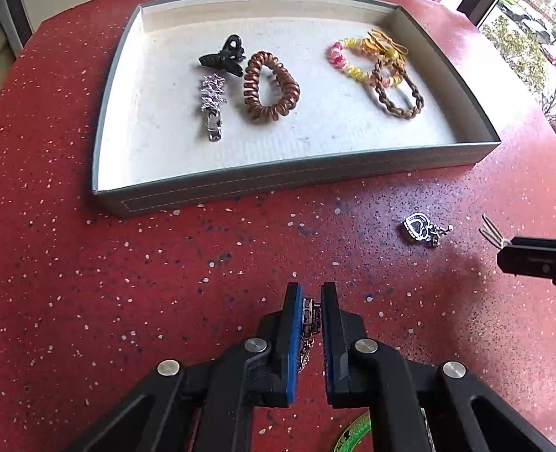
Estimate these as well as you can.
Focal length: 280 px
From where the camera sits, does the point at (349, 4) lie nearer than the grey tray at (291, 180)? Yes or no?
no
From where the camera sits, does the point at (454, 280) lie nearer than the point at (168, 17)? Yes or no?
yes
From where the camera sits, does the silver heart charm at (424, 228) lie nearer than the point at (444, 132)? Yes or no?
yes
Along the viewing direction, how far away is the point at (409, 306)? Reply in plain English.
That's 154 mm.
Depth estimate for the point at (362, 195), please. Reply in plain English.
Its depth is about 176 mm.
